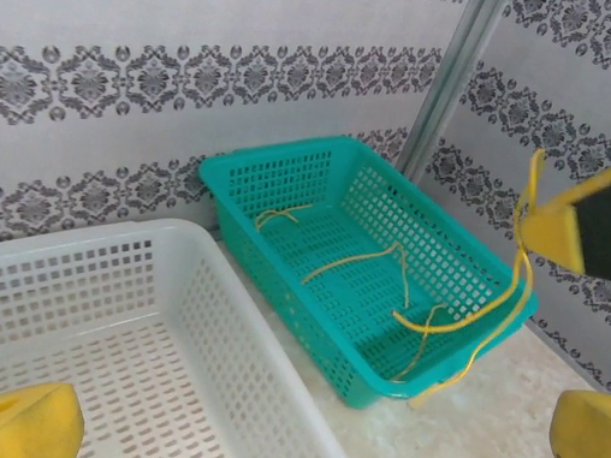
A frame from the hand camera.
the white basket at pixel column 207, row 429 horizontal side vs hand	Left.
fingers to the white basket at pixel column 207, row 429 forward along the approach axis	9.3 inches.
